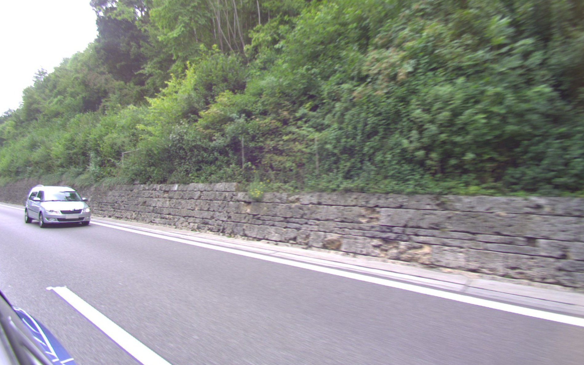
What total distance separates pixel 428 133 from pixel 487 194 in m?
1.73

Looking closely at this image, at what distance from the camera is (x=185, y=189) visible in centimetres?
1175

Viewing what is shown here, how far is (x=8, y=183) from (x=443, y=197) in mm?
50933

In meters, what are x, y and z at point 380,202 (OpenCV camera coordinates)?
(1.91, 0.42, 6.69)

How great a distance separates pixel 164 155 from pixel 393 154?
10139 millimetres

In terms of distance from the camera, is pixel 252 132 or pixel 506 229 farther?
pixel 252 132

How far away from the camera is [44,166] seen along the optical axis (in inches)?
1068

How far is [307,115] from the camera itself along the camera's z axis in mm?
9982

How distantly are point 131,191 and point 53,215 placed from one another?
3128 millimetres

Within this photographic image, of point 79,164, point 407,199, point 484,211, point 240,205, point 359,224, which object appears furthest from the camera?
point 79,164

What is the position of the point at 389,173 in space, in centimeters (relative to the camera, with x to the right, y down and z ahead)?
(221, -20, 702)

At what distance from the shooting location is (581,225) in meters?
4.66

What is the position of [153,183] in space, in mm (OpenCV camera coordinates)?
(-6148, 53, 13502)

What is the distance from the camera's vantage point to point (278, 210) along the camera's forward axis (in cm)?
840

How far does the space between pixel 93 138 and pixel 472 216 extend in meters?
23.3

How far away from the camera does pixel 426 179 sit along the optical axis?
6333 mm

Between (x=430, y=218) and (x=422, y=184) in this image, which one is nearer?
(x=430, y=218)

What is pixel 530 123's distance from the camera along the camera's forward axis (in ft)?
17.2

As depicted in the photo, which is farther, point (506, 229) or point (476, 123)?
point (476, 123)

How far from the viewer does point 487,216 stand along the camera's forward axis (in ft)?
17.7

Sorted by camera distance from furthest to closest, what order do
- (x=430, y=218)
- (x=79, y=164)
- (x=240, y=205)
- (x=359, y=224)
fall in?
(x=79, y=164) → (x=240, y=205) → (x=359, y=224) → (x=430, y=218)

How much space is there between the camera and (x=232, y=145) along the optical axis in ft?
36.8

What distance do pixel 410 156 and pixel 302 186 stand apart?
9.83 ft
